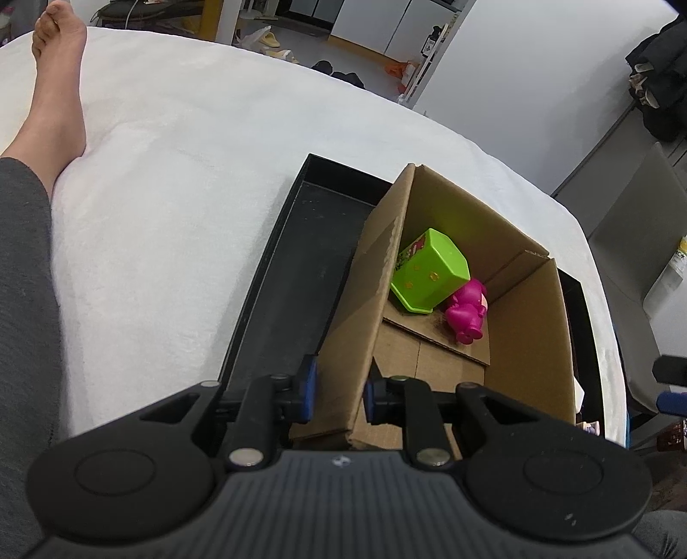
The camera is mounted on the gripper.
What distance is the white blanket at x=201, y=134 from the camera at? Answer: 327mm.
Does the green container stretch wider than 120mm? Return a boolean. Answer: False
Give me the direct distance from the white blanket at x=201, y=134 to the green container at x=433, y=268. Answer: 307mm.
